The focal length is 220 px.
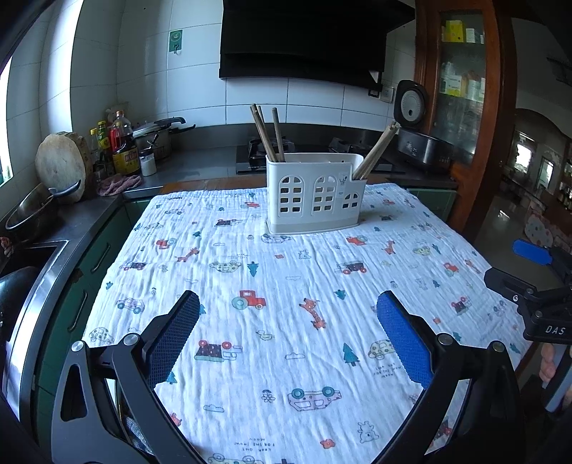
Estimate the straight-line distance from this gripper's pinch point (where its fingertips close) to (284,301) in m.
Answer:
0.176

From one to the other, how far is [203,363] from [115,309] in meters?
0.170

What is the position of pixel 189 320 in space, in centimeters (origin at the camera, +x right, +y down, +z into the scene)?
(-4.9, 4.4, 9.5)

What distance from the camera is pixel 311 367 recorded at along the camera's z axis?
21.4 centimetres

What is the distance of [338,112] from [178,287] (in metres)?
1.240

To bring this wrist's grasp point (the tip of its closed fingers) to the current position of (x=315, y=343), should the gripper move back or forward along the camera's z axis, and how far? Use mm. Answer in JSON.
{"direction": "forward", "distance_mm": 110}

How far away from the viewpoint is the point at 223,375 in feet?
0.651

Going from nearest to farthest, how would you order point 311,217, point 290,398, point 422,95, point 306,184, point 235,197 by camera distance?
point 290,398, point 306,184, point 311,217, point 235,197, point 422,95

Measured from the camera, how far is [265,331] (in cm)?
25.4

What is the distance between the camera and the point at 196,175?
73.5 cm

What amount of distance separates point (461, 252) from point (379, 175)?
530 millimetres

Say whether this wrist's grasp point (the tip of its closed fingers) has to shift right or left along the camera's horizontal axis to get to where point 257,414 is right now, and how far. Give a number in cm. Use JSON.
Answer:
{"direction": "left", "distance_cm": 3.1}

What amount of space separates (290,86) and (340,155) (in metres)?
0.863

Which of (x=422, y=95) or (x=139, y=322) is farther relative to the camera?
(x=422, y=95)

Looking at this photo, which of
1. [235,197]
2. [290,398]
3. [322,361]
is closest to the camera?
[290,398]

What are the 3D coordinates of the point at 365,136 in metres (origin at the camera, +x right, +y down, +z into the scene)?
(0.484, -0.590, 1.232)

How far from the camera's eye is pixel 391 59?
0.960 meters

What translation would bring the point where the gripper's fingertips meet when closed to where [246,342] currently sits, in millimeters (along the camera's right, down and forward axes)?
(-50, 100, 106)

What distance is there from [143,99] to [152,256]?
3.493 feet

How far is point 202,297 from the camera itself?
290 mm

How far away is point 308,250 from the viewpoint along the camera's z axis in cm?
38.7

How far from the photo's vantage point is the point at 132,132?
0.706 m

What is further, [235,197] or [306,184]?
[235,197]

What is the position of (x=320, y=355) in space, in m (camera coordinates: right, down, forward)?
(0.037, 0.146, 0.227)

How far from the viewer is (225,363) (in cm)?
21.1

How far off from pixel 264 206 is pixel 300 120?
2.779 feet

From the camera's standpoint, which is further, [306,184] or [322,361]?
[306,184]
